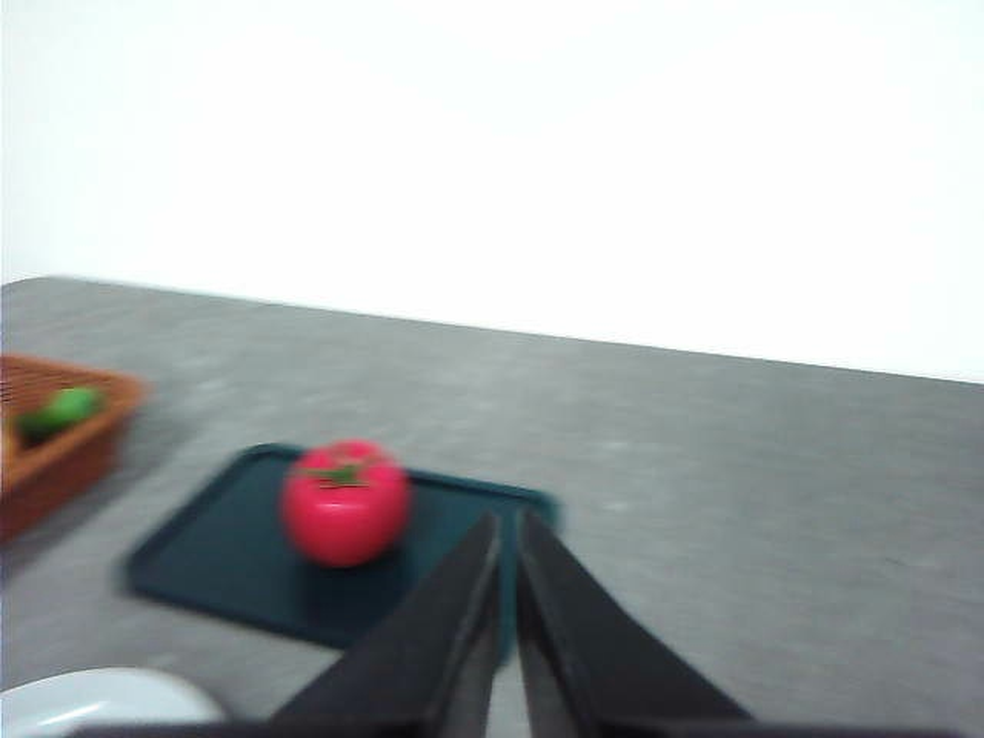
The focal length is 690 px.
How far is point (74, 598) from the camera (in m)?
0.438
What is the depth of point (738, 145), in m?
0.638
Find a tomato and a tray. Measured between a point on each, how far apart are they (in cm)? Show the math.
Tomato: pixel (345, 501), depth ~ 42.8 cm
Tray: pixel (217, 563), depth ~ 46.1 cm
Difference across the image ~ 10.3 cm
Depth difference = 46.1 - 42.8 = 3.3 cm
Straight-line distance = sqrt(difference across the image**2 + depth difference**2) = sqrt(10.3**2 + 3.3**2) = 10.8 cm
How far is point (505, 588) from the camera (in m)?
0.440
